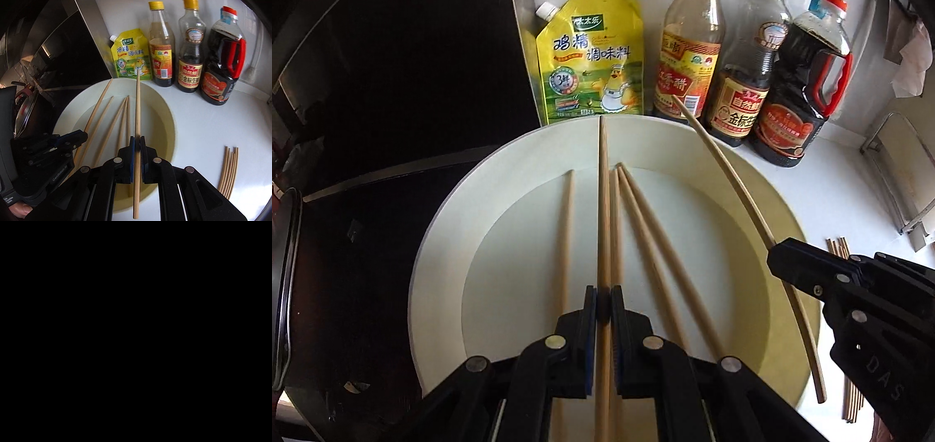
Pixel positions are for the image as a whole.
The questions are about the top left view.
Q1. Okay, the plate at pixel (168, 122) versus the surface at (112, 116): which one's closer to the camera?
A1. the plate at pixel (168, 122)

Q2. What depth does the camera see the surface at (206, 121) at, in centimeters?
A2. ~21.7 centimeters

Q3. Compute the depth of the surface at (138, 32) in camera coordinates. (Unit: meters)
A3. ~0.232 meters

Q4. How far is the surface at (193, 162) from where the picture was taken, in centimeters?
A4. ~17.9 centimeters

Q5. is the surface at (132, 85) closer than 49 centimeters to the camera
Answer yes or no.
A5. yes

